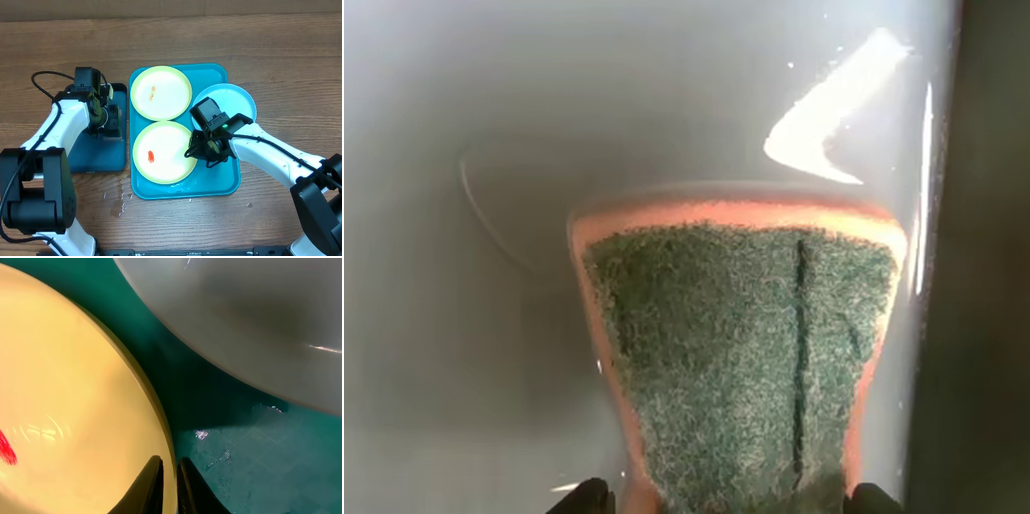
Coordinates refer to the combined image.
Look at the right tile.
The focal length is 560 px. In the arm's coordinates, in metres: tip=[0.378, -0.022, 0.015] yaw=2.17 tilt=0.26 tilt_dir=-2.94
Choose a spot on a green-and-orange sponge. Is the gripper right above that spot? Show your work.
Green-and-orange sponge: pixel (738, 363)
Where the gripper would land: (726, 510)
Offset right in the image ≈ 0.001 m
Offset up in the image ≈ 0.028 m
Image right, in the arm's axes = (cos(yaw), sin(yaw)) = (cos(2.17), sin(2.17)) = (-0.564, 0.826)
Image up, in the arm's axes = (-sin(yaw), cos(yaw)) = (-0.826, -0.564)
Move = offset right * image right + offset up * image up = 0.001 * (-0.564, 0.826) + 0.028 * (-0.826, -0.564) = (-0.024, -0.015) m
New position = tip + move = (0.378, -0.022) + (-0.024, -0.015) = (0.354, -0.037) m
Distance to move = sqrt((-0.024)^2 + (-0.015)^2) = 0.028 m
Lined up (within 0.02 m)? 0.028 >= 0.02, so no
